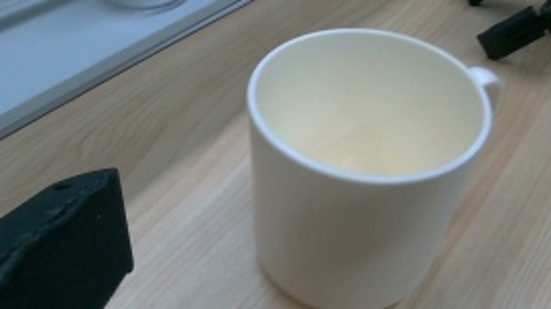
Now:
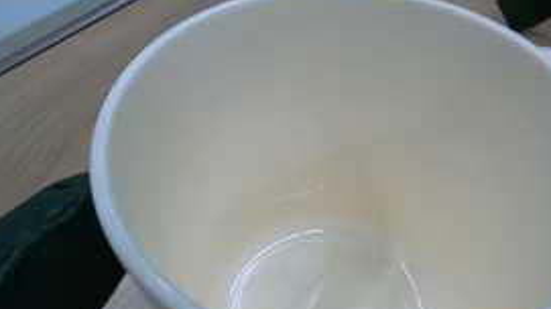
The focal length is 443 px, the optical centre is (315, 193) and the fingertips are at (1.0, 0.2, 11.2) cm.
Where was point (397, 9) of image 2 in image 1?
[392, 41]
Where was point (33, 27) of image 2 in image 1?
[134, 46]
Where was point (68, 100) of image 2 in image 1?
[163, 95]
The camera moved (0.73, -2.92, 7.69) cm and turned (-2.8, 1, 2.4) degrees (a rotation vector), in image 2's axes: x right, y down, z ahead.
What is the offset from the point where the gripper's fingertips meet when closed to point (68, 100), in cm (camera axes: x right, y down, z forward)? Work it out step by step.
Match in image 1: (163, 95)
Lens distortion: small
Corrected for the turn = (163, 95) rotated by (2.8, -1, -2.4) degrees = (148, 78)
Shift in x = 148 − 68 = 80 px
Pixels from centre = 148 − 315 = -167 px
Depth = (focal length × move right − pixels from centre × move ahead) / shift = (443 × 0.73 − (-167) × 7.69) / 80 = (323.39 − (-1284.23)) / 80 = 1607.62 / 80 = 20.1 cm
Right of the camera = (x − centre x) × depth / focal length = (68 − 315) × 20.1 / 443 = -11.2 cm
Down from the camera = (y − centre y) × depth / focal length = (100 − 193) × 20.1 / 443 = -4.2 cm
Offset = (right, down, depth) − fingertips = (-11.2, -4.2, 20.1) − (1.0, 0.2, 11.2) = (-12.2, -4.4, 8.9) cm
Between the fingers? no
